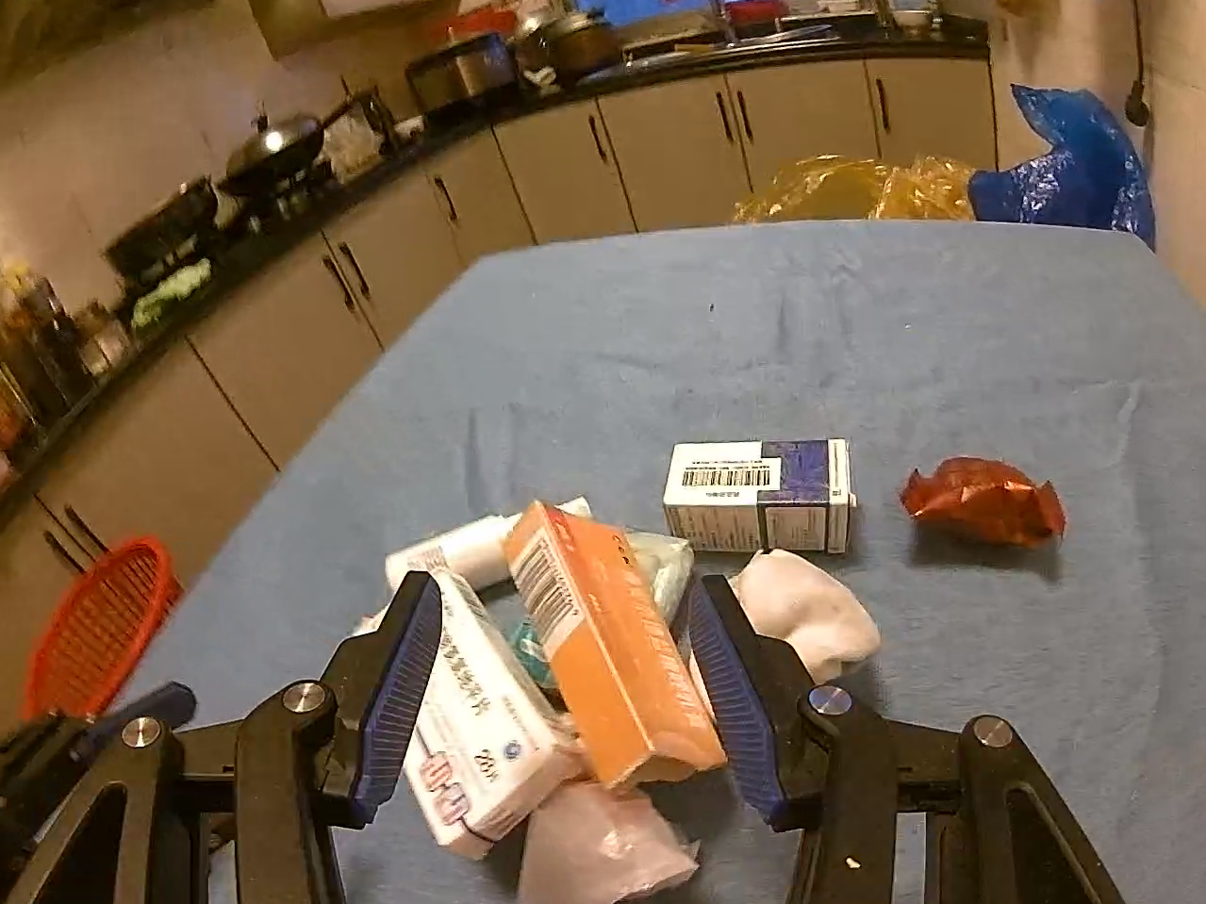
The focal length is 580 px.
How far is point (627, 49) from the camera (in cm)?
171.8
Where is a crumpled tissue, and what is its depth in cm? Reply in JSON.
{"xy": [809, 618], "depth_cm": 15.4}
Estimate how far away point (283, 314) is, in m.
1.034
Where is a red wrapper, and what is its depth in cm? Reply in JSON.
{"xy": [983, 501], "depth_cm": 18.1}
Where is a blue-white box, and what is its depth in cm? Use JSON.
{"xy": [762, 496], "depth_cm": 21.5}
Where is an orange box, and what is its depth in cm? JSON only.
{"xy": [611, 642], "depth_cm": 15.3}
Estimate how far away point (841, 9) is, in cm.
132.4
